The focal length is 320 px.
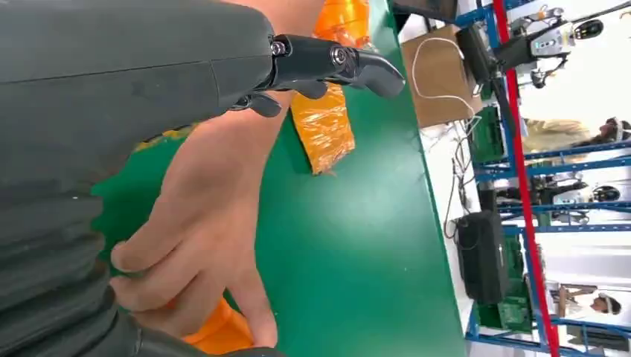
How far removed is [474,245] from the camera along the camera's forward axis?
941 millimetres

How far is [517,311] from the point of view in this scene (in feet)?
8.37

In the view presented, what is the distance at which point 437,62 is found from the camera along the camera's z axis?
72.0 centimetres

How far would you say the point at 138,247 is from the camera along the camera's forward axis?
0.18 meters

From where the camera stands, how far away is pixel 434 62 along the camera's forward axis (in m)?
0.72

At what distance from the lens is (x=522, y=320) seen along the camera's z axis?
255.2 centimetres

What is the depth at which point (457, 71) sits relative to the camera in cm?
71.0

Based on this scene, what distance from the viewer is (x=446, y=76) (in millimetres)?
721

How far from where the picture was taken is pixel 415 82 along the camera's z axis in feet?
2.46
